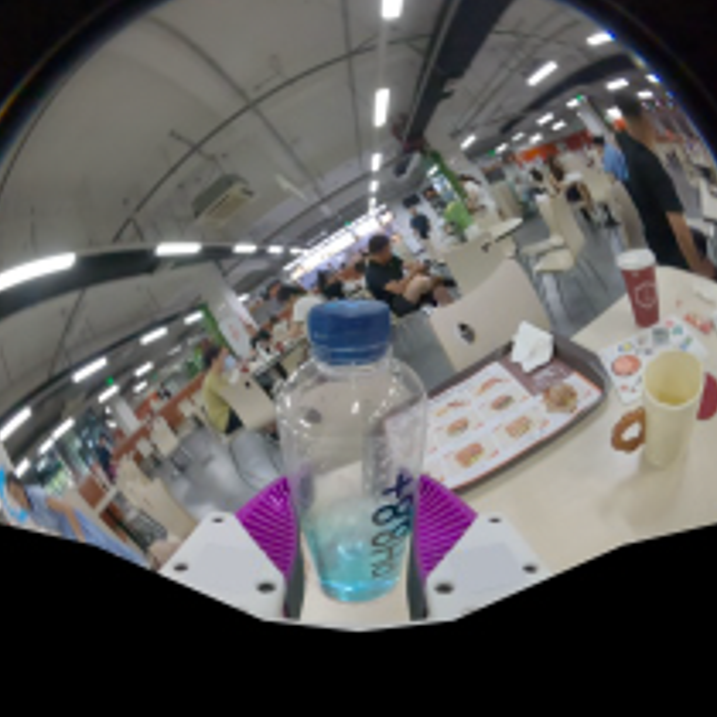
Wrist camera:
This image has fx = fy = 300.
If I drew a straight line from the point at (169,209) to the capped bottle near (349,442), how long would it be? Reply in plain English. Best guess: 16.8 ft.
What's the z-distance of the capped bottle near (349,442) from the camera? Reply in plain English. About 0.3 ft from the camera.
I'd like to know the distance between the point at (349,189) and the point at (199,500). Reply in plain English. My estimate is 25.0 ft.
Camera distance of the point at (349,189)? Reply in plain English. I'd estimate 23.0 ft.
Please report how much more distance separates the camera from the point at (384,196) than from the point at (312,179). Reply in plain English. The point at (384,196) is farther by 5.8 ft.
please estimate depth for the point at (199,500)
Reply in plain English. That's 10.2 ft.
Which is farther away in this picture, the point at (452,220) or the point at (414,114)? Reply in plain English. The point at (414,114) is farther.
